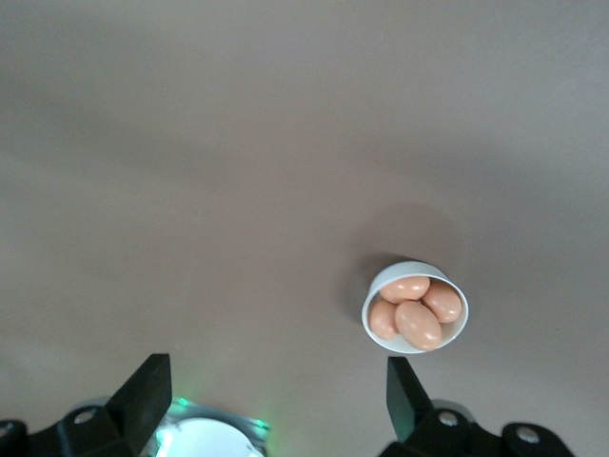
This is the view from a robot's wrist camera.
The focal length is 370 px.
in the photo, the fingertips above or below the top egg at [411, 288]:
Below.
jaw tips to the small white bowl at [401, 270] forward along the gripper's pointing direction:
10.0 in.
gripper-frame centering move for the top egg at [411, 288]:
5.1 in to the right and 1.3 in down.
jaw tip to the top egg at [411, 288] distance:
10.9 in.
